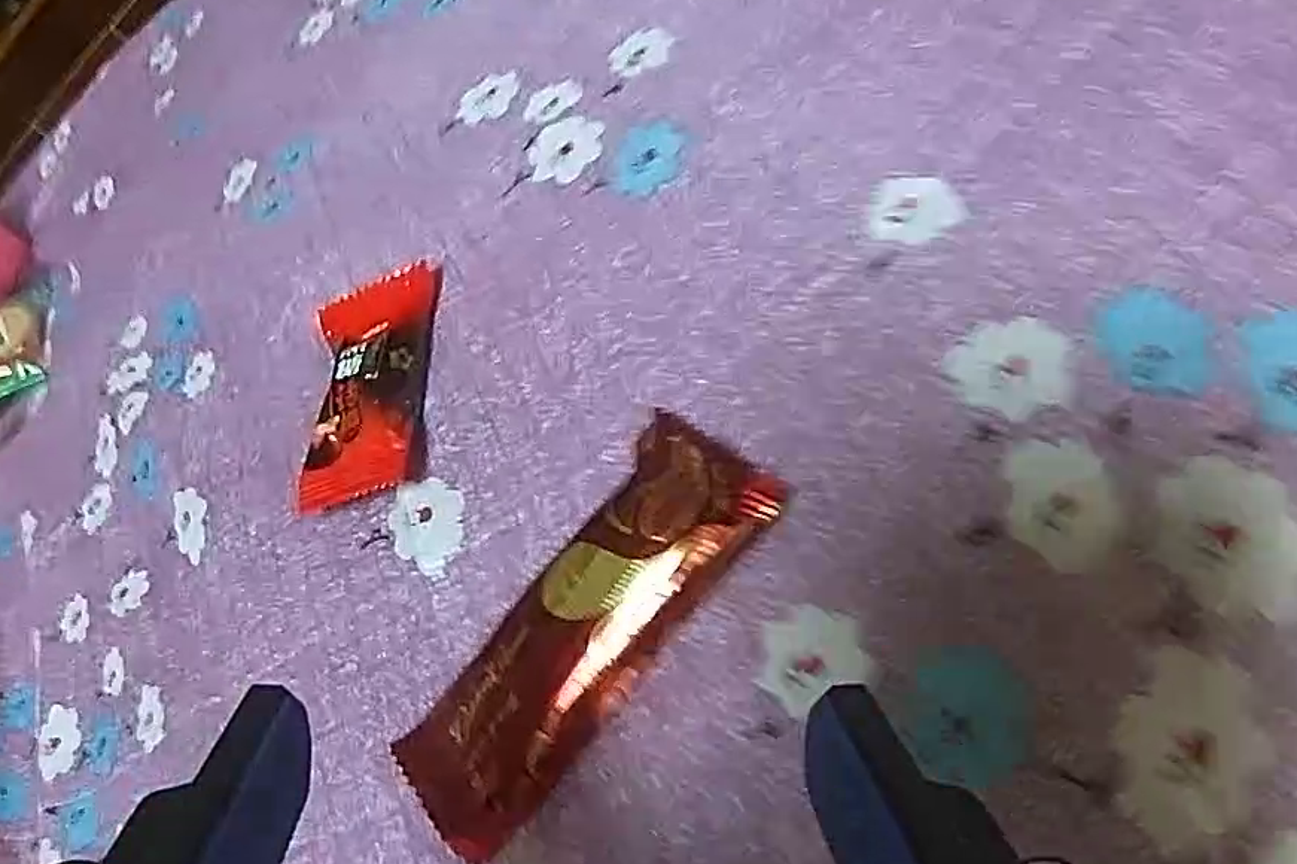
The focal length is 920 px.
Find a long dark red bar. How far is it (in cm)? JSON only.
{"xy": [597, 630], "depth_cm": 15.3}
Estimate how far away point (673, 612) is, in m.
0.151
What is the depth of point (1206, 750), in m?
0.094
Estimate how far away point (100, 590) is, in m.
0.289
